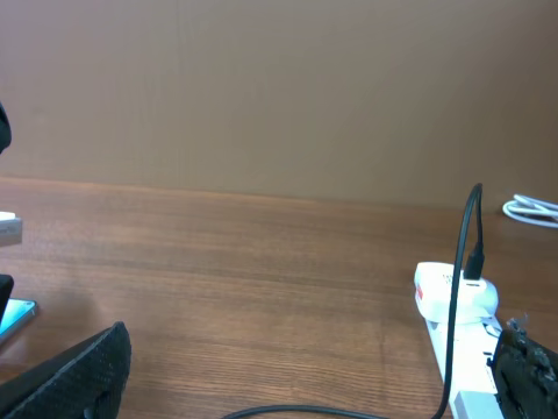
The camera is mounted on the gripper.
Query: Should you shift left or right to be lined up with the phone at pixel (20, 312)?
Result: left
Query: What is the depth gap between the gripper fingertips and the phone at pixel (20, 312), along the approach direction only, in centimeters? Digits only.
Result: 20.1
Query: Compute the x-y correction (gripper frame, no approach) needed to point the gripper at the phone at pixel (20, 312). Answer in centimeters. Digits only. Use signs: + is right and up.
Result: (-27.3, -16.0)
